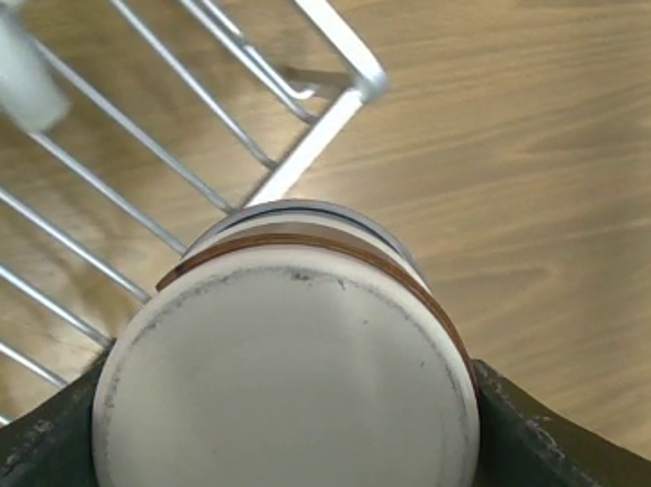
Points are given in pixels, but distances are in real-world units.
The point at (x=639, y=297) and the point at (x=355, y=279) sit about 384 mm from each other.
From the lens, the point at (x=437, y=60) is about 352 mm away.
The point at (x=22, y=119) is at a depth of 203 mm.
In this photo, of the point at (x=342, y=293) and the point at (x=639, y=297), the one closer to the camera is the point at (x=342, y=293).
